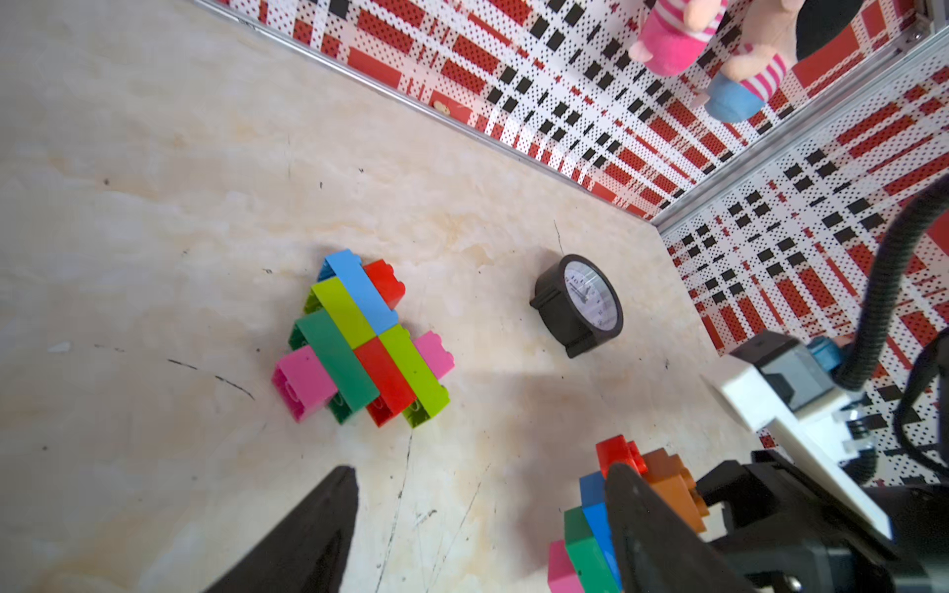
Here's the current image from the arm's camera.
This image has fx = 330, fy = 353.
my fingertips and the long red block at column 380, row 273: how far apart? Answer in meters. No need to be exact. 0.18 meters
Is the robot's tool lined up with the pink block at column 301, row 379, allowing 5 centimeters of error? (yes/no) no
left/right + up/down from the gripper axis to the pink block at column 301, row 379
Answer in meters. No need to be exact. 0.10 meters left and 0.04 meters down
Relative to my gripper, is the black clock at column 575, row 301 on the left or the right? right
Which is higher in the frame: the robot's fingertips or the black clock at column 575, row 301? the black clock at column 575, row 301
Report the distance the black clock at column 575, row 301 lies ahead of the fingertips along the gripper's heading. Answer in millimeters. 274 millimeters
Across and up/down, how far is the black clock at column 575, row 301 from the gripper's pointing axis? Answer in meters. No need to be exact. 0.11 meters right and 0.09 meters down
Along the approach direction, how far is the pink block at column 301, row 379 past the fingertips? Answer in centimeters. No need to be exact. 8 centimeters
